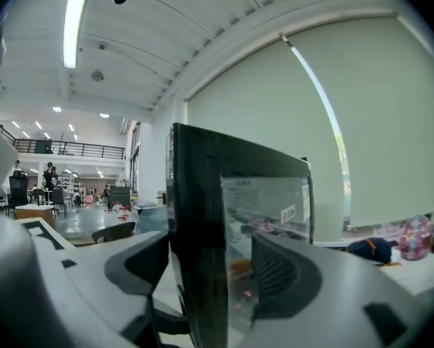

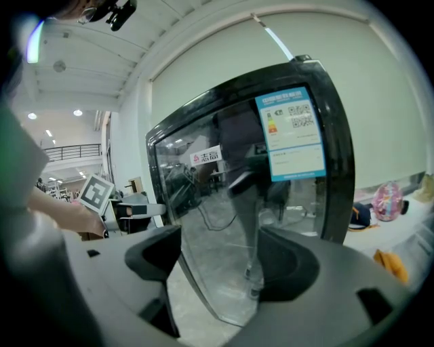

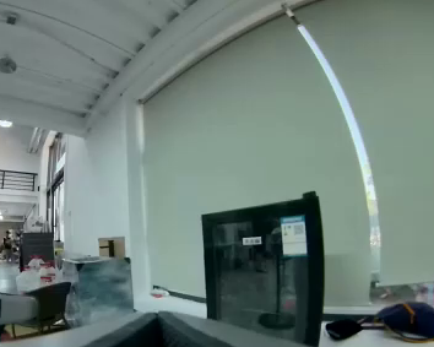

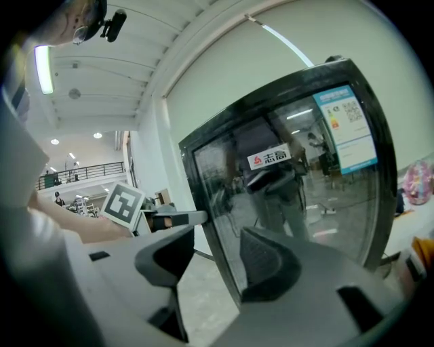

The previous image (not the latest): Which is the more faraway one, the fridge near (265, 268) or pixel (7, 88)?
pixel (7, 88)
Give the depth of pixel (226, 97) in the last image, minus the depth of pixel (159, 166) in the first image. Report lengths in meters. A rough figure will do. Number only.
-1.1
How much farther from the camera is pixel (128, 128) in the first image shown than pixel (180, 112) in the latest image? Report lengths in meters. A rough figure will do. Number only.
3.9
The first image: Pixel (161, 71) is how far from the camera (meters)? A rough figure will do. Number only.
1.4
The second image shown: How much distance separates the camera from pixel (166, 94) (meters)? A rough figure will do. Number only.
1.1
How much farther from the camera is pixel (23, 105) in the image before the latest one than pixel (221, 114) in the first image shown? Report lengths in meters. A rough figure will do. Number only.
0.3
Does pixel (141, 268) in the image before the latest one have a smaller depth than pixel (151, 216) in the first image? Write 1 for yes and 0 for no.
0
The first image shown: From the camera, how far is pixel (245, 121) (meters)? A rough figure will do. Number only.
1.2
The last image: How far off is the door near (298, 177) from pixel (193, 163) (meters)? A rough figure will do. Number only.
0.2
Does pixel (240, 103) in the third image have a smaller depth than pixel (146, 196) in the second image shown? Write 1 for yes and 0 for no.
0
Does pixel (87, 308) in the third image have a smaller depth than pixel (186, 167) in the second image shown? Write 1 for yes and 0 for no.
0
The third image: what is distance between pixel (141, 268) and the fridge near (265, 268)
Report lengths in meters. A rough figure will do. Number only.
1.4
